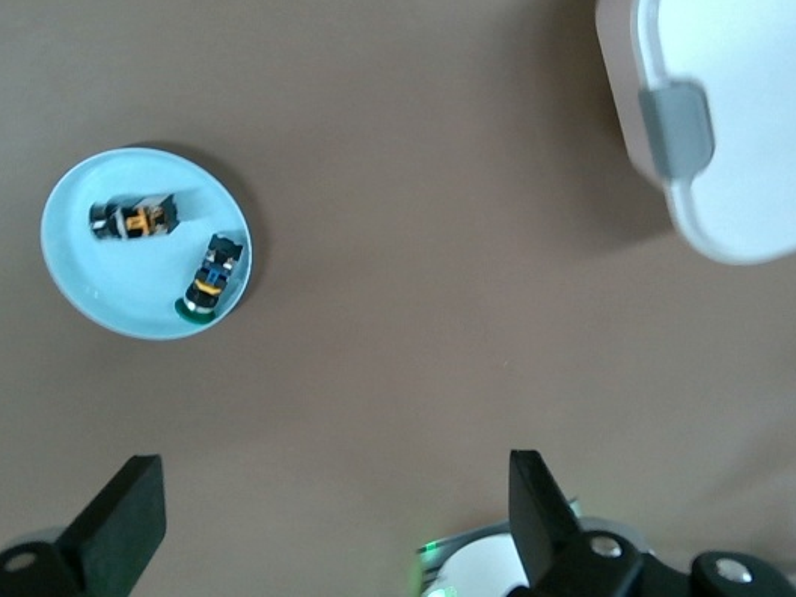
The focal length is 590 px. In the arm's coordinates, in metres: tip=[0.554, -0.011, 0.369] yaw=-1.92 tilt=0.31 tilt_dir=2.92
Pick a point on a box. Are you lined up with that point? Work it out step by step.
Box: pixel (734, 100)
Spot straight below the gripper: (345, 144)
Error right in the image ≈ 0.246 m
Error up in the image ≈ 0.058 m
Image right, in the arm's axes = (cos(yaw), sin(yaw)) = (cos(-1.92), sin(-1.92)) = (-0.342, -0.940)
Image up, in the arm's axes = (-sin(yaw), cos(yaw)) = (0.940, -0.342)
Move = error right × image right + error up × image up = 0.246 × (-0.342, -0.940) + 0.058 × (0.940, -0.342) = (-0.030, -0.251) m
Target = tip + move = (0.554, -0.011) + (-0.030, -0.251) = (0.524, -0.262) m
Distance to move = √((-0.030)² + (-0.251)²) = 0.253 m
Lined up (within 0.02 m)? 0.253 ≥ 0.02, so no
